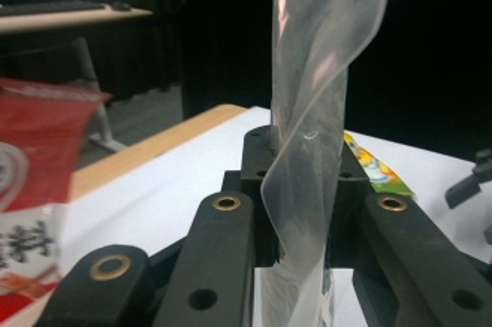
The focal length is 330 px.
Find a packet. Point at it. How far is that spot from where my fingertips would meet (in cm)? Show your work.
Where the fingertips would meet: pixel (285, 154), depth ≈ 10.8 cm
Packet: pixel (20, 120), depth ≈ 20.4 cm
Forward = object depth - fingertip depth = 20.4 - 10.8 = 9.6 cm
Right of the fingertips ≈ -16.4 cm
Down from the fingertips ≈ -2.6 cm
Total distance = sqrt(forward^2 + right^2 + down^2) = sqrt(9.6^2 + (-16.4)^2 + (-2.6)^2) = 19.2 cm
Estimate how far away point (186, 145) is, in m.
0.53
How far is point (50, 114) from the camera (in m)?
0.22
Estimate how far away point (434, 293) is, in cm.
5.2
